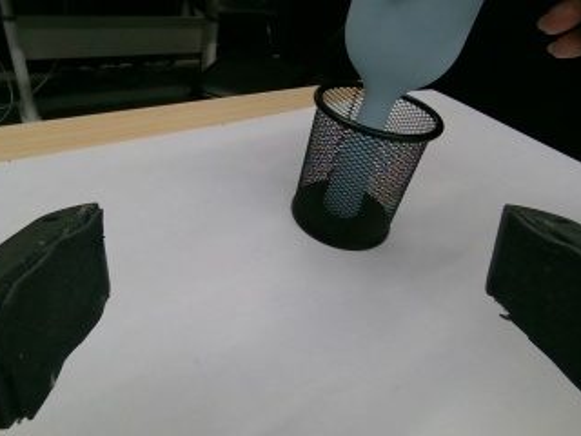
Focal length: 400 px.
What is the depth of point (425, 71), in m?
0.24
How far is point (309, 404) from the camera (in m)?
0.20
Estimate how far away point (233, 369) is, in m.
0.21
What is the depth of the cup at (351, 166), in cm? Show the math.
True size ≈ 7.3 cm
Opposite edges: (306, 156), (409, 179)
Size in the image = √((409 − 306)² + (179 − 156)²) = 106 px
Distance from the camera = focal length × true size ÷ size in the image = 400 × 7.3 ÷ 106 = 27.5 cm
